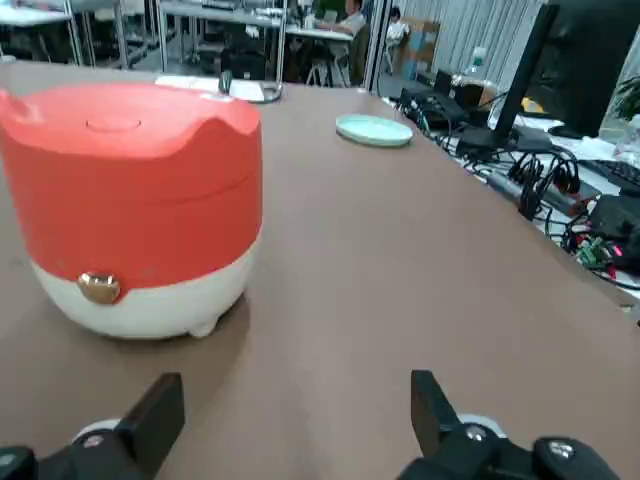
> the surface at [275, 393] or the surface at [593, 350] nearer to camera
The surface at [275, 393], it seems.
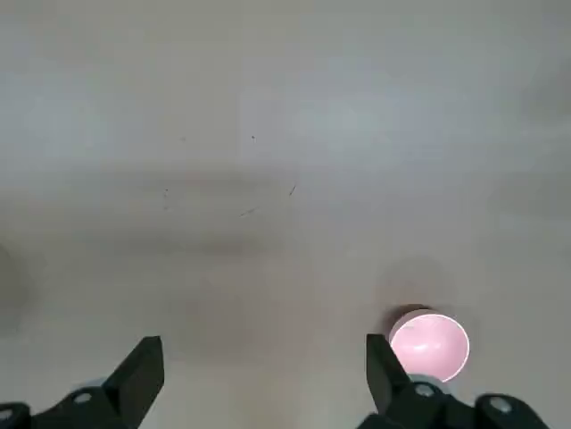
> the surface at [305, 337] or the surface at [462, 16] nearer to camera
The surface at [462, 16], it seems.
